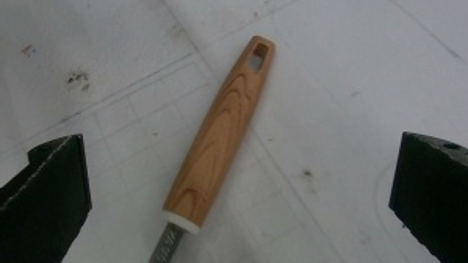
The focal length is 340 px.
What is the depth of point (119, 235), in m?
0.179
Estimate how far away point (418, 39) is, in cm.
20.4
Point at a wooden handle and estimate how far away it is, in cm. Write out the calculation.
Location: (207, 163)
Opposite edges: (202, 123), (241, 141)
Size in the image = √((241 - 202)² + (141 - 123)²) = 43 px
True size ≈ 2.2 cm
Depth = focal length · true size / size in the image = 340 · 2.2 / 43 = 17.4 cm
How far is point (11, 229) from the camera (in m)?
0.062
